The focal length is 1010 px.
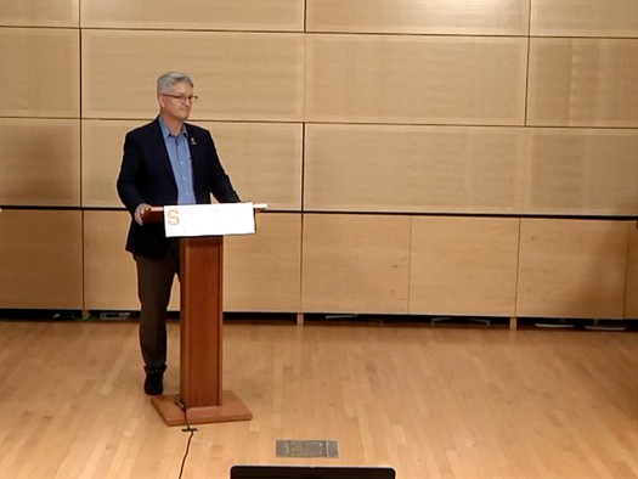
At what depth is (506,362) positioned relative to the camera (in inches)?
236

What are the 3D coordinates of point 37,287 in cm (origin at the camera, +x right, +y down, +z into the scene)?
(-190, 32, 678)

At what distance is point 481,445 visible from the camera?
4.50m

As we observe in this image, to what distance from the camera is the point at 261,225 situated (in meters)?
6.77

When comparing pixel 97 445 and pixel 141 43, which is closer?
pixel 97 445

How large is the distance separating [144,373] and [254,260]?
58.0 inches

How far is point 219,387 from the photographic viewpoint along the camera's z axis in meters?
4.80

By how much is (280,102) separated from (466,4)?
4.52 ft

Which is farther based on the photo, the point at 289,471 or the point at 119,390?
the point at 119,390

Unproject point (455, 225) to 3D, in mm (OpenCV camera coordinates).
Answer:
(916, -94, 6812)

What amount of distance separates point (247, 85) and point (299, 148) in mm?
539

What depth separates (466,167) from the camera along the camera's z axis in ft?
22.1

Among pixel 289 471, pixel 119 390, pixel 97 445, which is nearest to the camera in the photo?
pixel 289 471

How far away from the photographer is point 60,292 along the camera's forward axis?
679 centimetres

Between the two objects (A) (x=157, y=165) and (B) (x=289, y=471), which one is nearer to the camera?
(B) (x=289, y=471)

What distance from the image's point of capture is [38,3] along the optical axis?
6511 millimetres

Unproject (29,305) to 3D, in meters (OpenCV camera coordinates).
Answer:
(-1.95, 0.45, 6.79)

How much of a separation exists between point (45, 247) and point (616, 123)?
389 cm

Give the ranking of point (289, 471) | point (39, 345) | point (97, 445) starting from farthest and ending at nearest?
point (39, 345), point (97, 445), point (289, 471)

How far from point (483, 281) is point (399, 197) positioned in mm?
811

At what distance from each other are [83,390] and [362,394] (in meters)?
1.45

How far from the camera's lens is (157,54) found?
659cm

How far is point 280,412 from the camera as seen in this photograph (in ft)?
16.1
